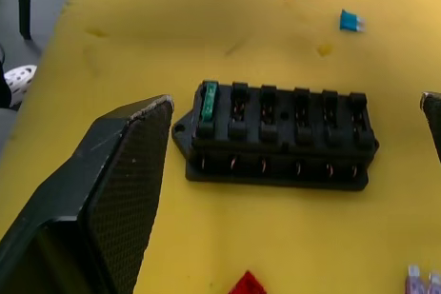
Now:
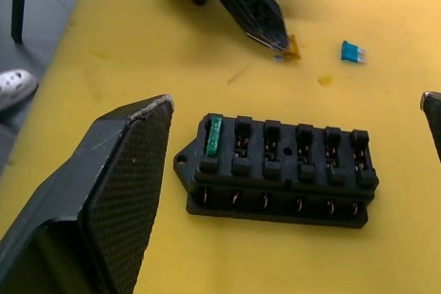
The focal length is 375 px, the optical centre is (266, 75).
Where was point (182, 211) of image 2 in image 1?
[181, 179]
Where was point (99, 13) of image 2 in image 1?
out of view
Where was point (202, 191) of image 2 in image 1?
[200, 157]
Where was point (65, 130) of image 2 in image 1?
[64, 105]
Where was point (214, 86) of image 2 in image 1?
[212, 58]
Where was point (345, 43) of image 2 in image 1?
[343, 12]
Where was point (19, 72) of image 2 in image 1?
[29, 67]
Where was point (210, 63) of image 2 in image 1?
[208, 36]
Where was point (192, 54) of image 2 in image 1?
[189, 29]
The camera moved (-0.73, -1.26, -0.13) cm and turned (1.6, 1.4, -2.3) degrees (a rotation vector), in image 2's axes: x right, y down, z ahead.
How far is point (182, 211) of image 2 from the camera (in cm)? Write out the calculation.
Match in image 1: (181, 179)
Lens distortion: small
With the camera's turn undone = (181, 179) rotated by (-1.6, -1.4, 2.3) degrees = (166, 187)
Disparity in y = 187 - 211 = -24 px
Pixels from centre = 187 - 75 = 112 px
Depth = (focal length * move down - pixels from centre * move ahead) / disparity = (375 * (-1.26) - 112 * (-0.13)) / (-24) = (-472.5 - (-14.56)) / (-24) = -457.94 / (-24) = 19.1 cm
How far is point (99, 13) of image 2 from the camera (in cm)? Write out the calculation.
Match in image 1: out of view, so can't triangulate
Depth: about 27.8 cm
